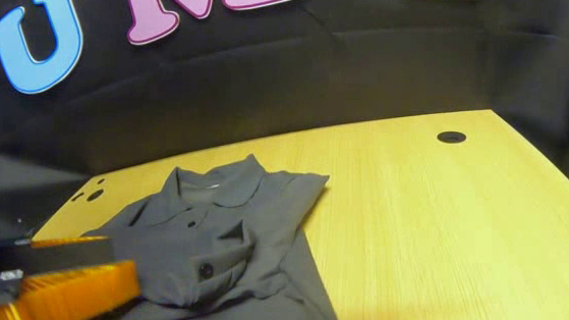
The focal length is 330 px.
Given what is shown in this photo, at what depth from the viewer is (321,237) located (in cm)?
37.3

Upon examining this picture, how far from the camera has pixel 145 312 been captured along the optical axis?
0.300m

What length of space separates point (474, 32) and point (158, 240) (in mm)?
715

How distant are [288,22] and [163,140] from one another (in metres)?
0.434

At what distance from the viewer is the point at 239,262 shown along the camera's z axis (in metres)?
0.300

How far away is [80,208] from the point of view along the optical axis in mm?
731

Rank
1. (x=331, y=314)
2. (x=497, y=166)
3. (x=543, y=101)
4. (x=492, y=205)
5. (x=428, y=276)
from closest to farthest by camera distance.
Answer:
(x=331, y=314) < (x=428, y=276) < (x=492, y=205) < (x=497, y=166) < (x=543, y=101)

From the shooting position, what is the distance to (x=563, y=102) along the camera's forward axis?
50.1cm

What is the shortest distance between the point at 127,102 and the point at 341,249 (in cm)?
63.2

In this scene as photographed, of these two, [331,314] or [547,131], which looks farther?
[547,131]

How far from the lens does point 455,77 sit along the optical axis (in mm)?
590

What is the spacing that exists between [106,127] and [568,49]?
1.081m

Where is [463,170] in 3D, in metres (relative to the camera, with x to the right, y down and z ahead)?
(0.255, 0.009, 0.418)

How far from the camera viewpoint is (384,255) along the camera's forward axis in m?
0.314

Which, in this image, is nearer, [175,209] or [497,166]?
[497,166]

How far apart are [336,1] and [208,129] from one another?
0.423 meters

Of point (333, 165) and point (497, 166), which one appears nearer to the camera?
point (497, 166)

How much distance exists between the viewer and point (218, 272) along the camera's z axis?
0.278 m

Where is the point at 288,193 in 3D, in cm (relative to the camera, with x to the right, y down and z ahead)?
(0.5, 5.1, 44.8)

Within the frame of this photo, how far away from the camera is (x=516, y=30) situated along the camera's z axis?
486 millimetres

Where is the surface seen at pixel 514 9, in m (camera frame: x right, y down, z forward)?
(0.420, -0.365, 0.458)

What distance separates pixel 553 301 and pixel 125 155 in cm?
93.7

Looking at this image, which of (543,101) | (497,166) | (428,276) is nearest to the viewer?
(428,276)
